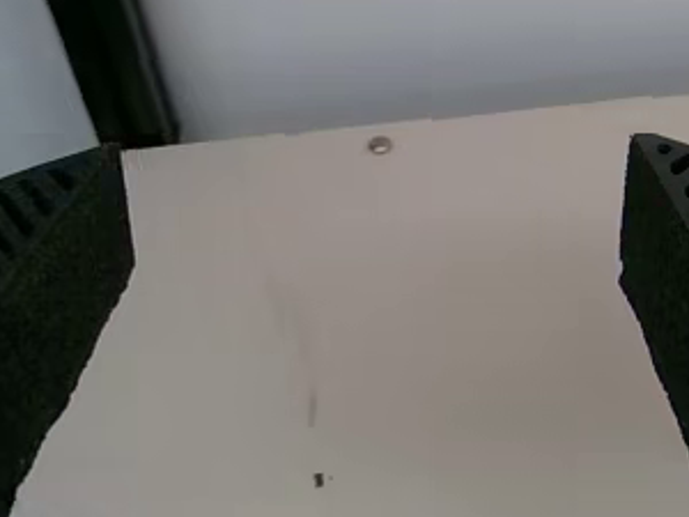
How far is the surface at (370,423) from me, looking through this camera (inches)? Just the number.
16
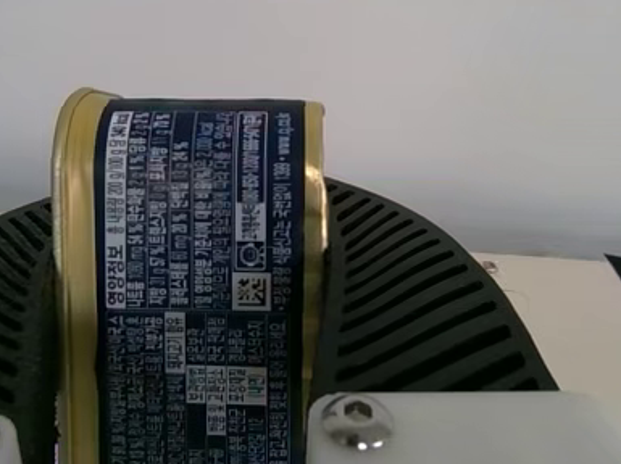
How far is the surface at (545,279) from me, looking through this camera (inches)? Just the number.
24
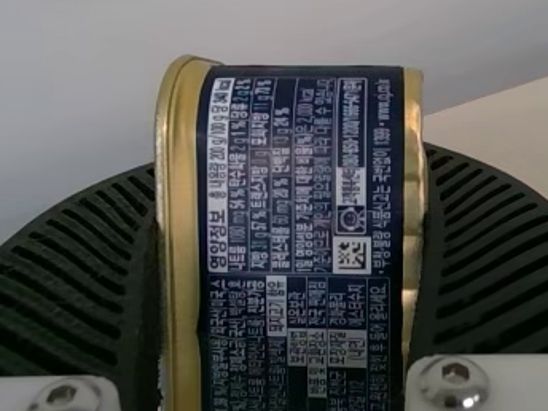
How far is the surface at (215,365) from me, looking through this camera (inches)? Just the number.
4
